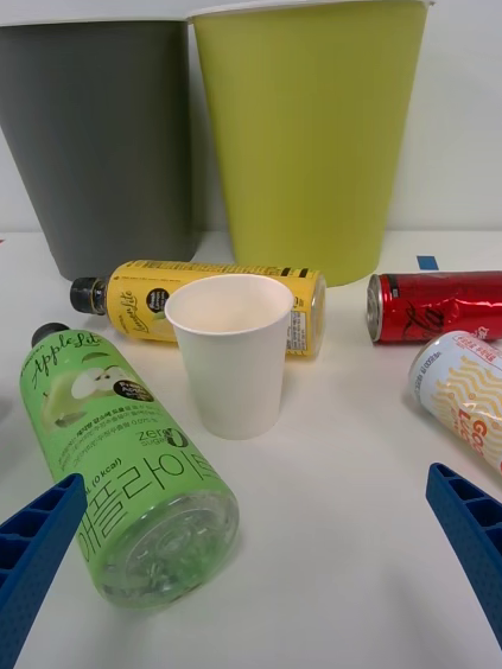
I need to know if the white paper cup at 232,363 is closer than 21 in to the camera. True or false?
True
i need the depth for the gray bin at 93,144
16.0 in
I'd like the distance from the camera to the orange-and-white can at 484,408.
9.2 in
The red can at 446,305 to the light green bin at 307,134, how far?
6.9 in
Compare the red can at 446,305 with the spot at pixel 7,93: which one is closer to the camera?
The red can at 446,305
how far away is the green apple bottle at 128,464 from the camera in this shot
7.3 in
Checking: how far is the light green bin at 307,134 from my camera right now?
14.8 in
